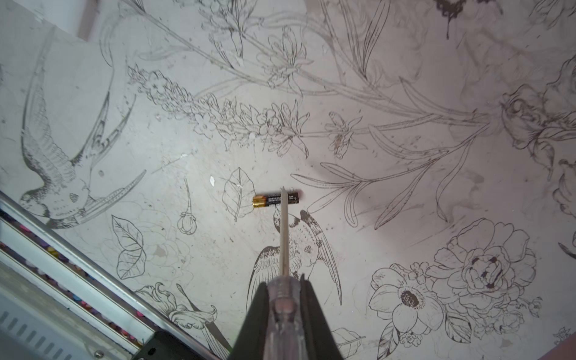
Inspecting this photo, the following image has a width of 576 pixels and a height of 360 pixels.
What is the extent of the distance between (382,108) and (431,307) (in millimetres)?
209

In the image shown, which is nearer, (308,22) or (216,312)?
(308,22)

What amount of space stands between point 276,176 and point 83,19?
0.648 feet

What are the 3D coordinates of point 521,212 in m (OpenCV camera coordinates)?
(0.231, 0.030, 0.211)

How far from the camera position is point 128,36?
0.551 feet

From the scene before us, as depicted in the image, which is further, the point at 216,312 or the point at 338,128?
the point at 216,312

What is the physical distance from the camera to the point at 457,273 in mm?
224

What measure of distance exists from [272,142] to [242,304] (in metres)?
0.166

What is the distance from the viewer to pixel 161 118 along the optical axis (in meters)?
0.182

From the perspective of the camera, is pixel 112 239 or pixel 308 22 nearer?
pixel 308 22

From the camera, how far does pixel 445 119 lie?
190mm

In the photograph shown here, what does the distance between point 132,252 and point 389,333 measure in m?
0.289

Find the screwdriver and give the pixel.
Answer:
(284, 239)

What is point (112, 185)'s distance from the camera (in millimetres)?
193

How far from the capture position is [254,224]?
20.6 centimetres

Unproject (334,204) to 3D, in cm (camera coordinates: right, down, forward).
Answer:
(4.5, 2.2, 20.4)

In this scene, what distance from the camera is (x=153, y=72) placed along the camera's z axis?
0.174 metres

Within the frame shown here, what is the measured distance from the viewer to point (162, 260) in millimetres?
211
